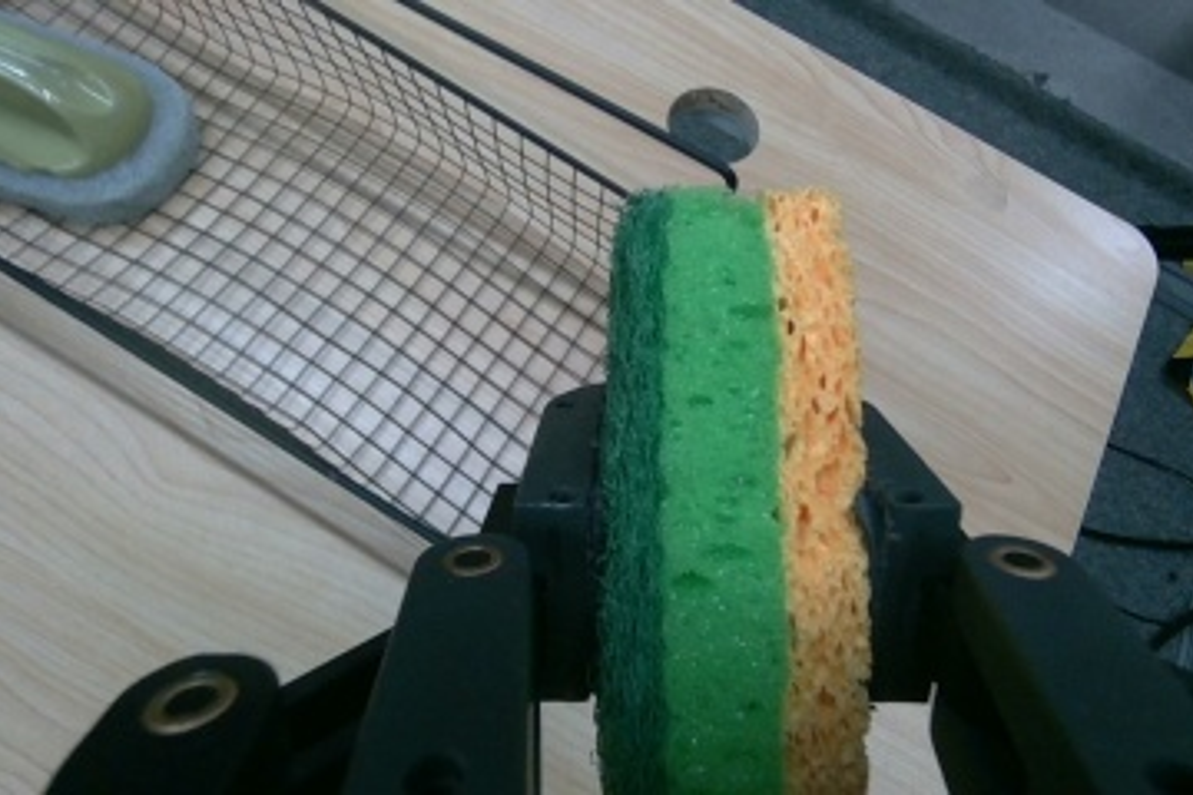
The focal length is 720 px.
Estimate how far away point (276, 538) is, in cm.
28.1
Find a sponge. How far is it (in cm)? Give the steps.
Pixel: (734, 611)
Edge pixels: (604, 490), (853, 490)
Size in pixels = 853 - 604 = 249 px
Physical size ~ 2.6 cm
Distance from the camera = focal length * physical size / size in pixels = 720 * 2.6 / 249 = 7.5 cm
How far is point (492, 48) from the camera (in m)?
0.34
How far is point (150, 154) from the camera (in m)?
0.31
